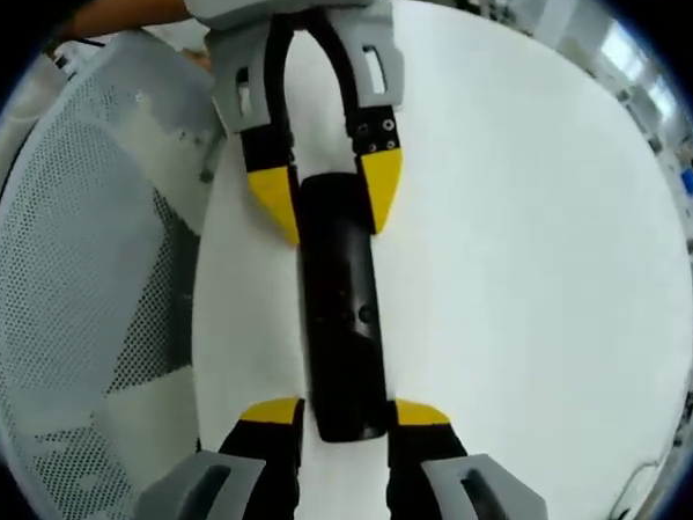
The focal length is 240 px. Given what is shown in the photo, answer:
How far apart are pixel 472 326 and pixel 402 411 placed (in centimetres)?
7.5

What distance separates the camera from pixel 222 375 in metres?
0.126

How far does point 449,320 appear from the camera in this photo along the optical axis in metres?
0.132

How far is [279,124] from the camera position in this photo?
10.8 cm

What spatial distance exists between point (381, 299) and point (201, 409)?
140 mm

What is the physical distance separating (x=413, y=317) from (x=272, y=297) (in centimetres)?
8.3

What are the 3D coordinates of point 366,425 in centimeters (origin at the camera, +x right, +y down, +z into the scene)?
(1.1, 8.5, 10.5)

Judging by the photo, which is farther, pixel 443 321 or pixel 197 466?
pixel 443 321

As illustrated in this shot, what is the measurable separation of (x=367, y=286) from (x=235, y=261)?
0.085m

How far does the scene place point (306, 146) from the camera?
0.169 meters

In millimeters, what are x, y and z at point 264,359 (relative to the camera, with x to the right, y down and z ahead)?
(-48, 58, 129)

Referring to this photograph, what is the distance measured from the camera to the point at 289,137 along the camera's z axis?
121mm

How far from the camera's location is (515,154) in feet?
0.542

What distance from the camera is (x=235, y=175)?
6.48 inches

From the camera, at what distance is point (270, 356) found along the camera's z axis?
0.425 ft

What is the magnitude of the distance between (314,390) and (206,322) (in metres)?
0.081

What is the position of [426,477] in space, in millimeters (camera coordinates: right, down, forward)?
(21, 55, 42)

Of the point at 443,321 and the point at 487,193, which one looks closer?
the point at 443,321

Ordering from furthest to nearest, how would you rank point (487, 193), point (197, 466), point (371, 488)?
point (487, 193) > point (371, 488) > point (197, 466)

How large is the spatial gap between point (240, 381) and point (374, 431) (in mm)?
84

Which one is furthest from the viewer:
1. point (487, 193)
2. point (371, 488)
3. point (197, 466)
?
point (487, 193)

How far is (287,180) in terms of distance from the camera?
11.8cm
